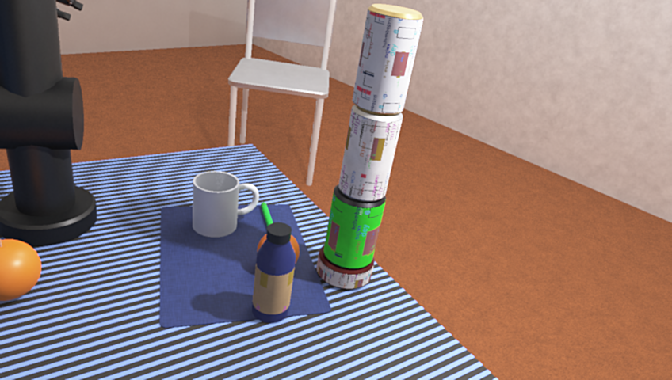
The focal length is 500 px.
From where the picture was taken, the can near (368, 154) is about 63.7 centimetres away.
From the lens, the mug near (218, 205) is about 77.3 centimetres away.
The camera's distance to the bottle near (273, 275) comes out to 61.4 centimetres.
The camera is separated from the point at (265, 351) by 61.0 centimetres.
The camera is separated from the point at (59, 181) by 71.6 centimetres.
